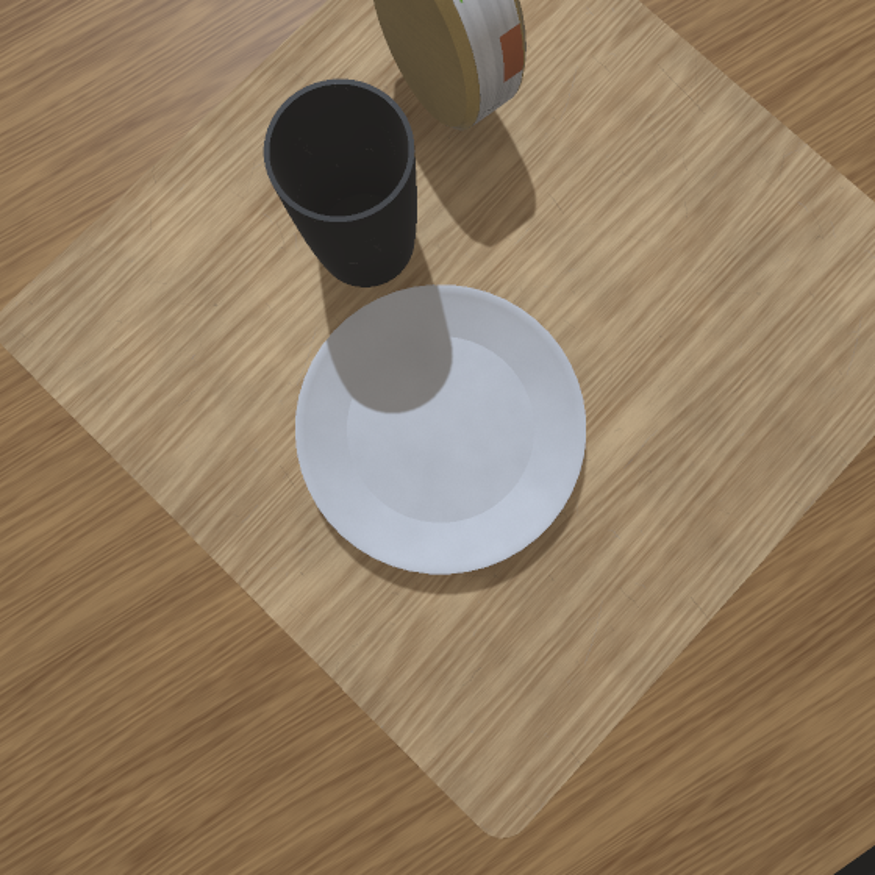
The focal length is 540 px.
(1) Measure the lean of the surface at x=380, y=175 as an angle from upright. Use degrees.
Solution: 4°
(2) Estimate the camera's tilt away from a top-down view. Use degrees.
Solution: 5°
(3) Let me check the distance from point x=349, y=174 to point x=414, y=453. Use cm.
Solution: 14.8 centimetres
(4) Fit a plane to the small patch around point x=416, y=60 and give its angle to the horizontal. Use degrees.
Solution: 90°
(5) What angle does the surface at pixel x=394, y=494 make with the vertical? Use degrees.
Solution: 90°
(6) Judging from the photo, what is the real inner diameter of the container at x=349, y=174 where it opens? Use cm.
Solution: 5.6 centimetres
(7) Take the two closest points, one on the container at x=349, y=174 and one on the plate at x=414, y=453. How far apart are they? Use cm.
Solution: 1.0 centimetres
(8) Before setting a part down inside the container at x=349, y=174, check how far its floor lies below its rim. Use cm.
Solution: 7.7 centimetres
